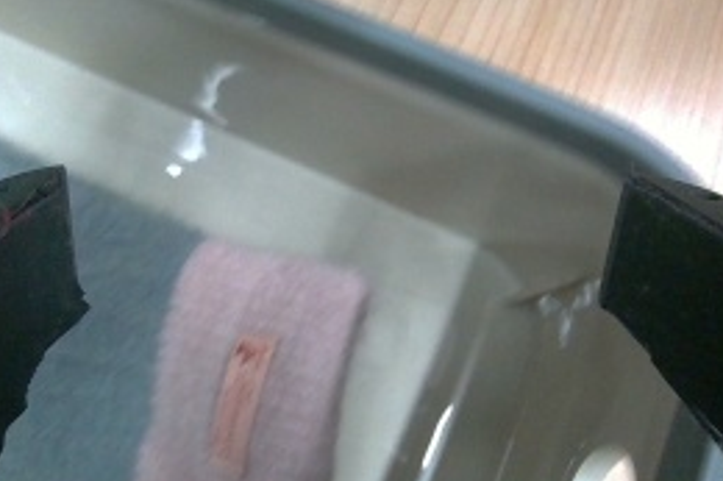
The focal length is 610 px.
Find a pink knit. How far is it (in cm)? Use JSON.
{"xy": [257, 296], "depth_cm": 15.2}
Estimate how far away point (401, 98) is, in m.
0.135
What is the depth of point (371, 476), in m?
0.177
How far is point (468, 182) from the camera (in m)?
0.157
